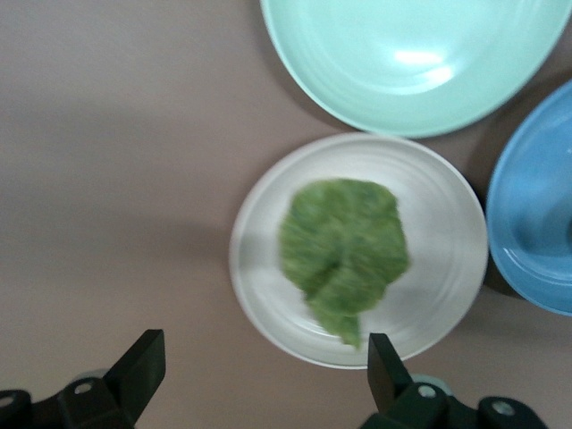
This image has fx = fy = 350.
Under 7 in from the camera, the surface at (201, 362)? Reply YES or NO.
NO
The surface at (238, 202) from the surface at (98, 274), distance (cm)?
approximately 14.2 cm
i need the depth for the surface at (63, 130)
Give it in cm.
approximately 26.7 cm
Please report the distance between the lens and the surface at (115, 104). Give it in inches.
approximately 10.3 in
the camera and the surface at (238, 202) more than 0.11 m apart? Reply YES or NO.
YES
